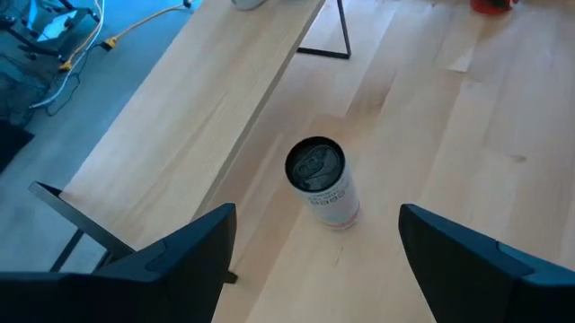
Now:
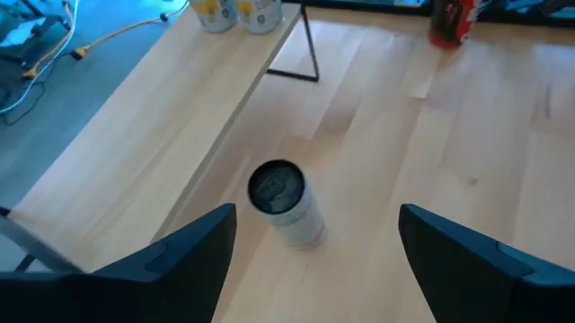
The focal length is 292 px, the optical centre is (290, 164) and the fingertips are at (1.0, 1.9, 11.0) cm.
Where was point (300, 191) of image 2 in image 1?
[339, 169]
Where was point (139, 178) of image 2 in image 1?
[176, 161]
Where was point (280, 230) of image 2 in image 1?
[316, 208]
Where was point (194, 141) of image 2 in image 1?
[228, 122]
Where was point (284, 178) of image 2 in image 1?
[322, 156]
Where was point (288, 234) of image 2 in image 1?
[324, 213]
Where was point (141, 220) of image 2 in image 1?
[180, 201]
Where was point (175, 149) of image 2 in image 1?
[209, 131]
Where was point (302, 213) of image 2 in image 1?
[340, 193]
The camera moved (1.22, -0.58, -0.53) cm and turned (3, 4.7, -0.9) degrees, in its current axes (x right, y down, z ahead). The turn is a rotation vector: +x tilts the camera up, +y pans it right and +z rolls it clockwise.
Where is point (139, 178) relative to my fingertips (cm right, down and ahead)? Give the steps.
In image 1: (176, 161)
Lens distortion: small
Corrected for the turn = (176, 161) rotated by (-3, -4.7, 0.9) degrees = (147, 174)
Shift in x = 147 - 139 = 8 px, too small to triangulate
Depth by eye ~ 31.5 cm
Right of the camera = (x - centre x) * depth / focal length = (139 - 290) * 31.5 / 292 = -16.3 cm
Down from the camera = (y - centre y) * depth / focal length = (178 - 164) * 31.5 / 292 = 1.5 cm
From the fingertips = (right, down, depth) - fingertips = (-16.3, 1.5, 31.5) - (1.0, 1.9, 11.0) = (-17.3, -0.4, 20.5) cm
Between the fingers? no
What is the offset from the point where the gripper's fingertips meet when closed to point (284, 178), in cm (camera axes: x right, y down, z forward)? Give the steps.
In image 1: (322, 156)
Lens distortion: small
Corrected for the turn = (322, 156) rotated by (-3, -4.7, 0.9) degrees = (298, 172)
Shift in x = 298 - 284 = 14 px
Pixels from centre = 298 - 290 = 8 px
Depth = (focal length * move right - pixels from centre * move ahead) / shift = (292 * 1.22 - 8 * (-0.53)) / 14 = (356.24 - (-4.24)) / 14 = 360.48 / 14 = 25.7 cm
Right of the camera = (x - centre x) * depth / focal length = (284 - 290) * 25.7 / 292 = -0.5 cm
Down from the camera = (y - centre y) * depth / focal length = (178 - 164) * 25.7 / 292 = 1.2 cm
From the fingertips = (right, down, depth) - fingertips = (-0.5, 1.2, 25.7) - (1.0, 1.9, 11.0) = (-1.5, -0.7, 14.7) cm
Between the fingers? no
